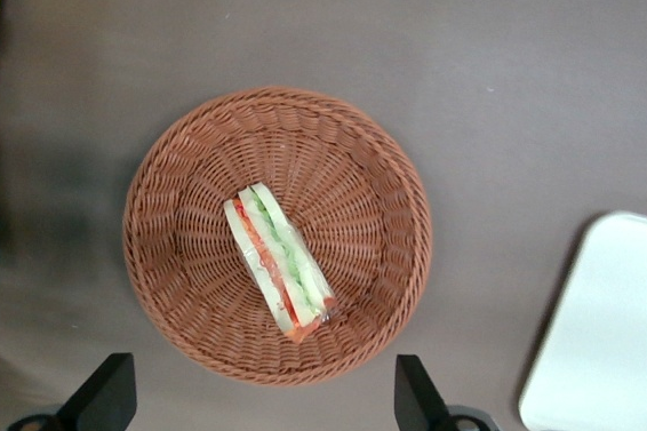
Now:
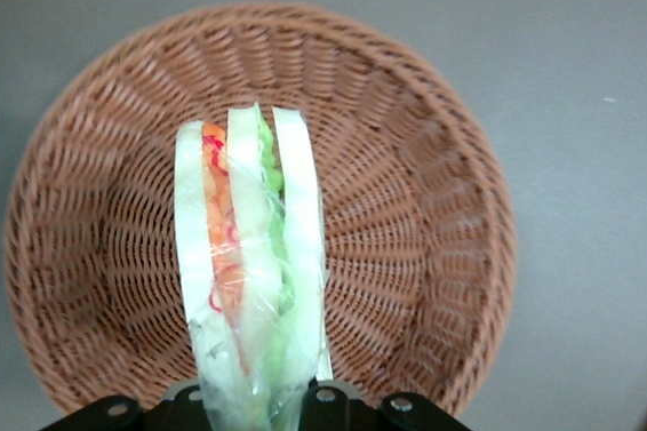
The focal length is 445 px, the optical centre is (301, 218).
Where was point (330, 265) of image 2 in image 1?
[320, 235]
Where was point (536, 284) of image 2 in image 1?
[461, 221]
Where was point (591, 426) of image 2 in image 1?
[514, 306]
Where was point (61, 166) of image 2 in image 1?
[146, 209]
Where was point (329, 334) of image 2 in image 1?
[329, 278]
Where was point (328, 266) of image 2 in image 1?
[319, 237]
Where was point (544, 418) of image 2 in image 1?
[482, 307]
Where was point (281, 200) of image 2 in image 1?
[272, 228]
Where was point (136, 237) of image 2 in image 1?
[197, 240]
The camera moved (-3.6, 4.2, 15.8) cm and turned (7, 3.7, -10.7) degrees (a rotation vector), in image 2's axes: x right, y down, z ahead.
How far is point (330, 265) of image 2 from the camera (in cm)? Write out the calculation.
Match in image 1: (320, 235)
Lens distortion: small
Without the rotation = (320, 235) rotated by (-7, -3.7, 10.7) degrees = (283, 290)
Disparity in x = 283 - 330 = -47 px
Pixels from centre = 283 - 301 = -18 px
Depth = (focal length · move right - pixels from centre · move ahead) / disparity = (445 · (-3.6) - (-18) · 15.8) / (-47) = (-1602 - (-284.4)) / (-47) = -1317.6 / (-47) = 28.0 cm
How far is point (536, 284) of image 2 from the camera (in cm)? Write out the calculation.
Match in image 1: (461, 221)
Lens distortion: small
Without the rotation = (461, 221) rotated by (-7, -3.7, 10.7) degrees = (423, 302)
Disparity in x = 423 - 536 = -113 px
Pixels from centre = 423 - 301 = 122 px
Depth = (focal length · move right - pixels from centre · move ahead) / disparity = (445 · (-3.6) - 122 · 15.8) / (-113) = (-1602 - 1927.6) / (-113) = -3529.6 / (-113) = 31.2 cm
